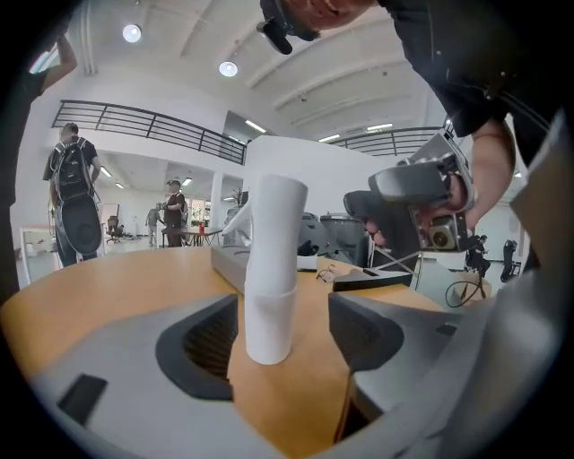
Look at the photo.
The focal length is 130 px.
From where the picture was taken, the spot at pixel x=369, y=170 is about 8.2 ft away.
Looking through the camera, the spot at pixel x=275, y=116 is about 21.2 ft away.
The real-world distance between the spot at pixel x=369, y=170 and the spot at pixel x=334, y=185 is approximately 2.7 ft.
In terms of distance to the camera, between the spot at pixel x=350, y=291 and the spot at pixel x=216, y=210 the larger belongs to the spot at pixel x=216, y=210.
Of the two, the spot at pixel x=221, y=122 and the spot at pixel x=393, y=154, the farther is the spot at pixel x=221, y=122.
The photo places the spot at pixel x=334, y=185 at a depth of 9.8 ft.
